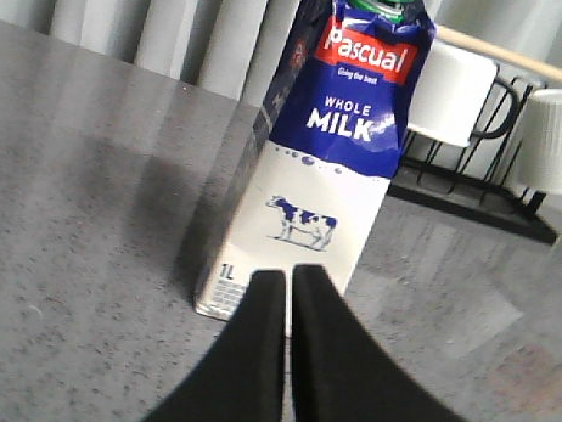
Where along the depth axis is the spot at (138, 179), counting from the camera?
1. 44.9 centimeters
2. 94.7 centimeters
1.
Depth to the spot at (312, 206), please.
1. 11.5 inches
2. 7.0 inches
1.
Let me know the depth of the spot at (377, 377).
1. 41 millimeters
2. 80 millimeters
2.
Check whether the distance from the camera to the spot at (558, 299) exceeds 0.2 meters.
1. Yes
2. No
1.
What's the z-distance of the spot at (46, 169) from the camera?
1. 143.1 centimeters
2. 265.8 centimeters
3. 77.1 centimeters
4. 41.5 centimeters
4.
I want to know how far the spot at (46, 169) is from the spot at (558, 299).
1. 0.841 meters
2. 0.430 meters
2.
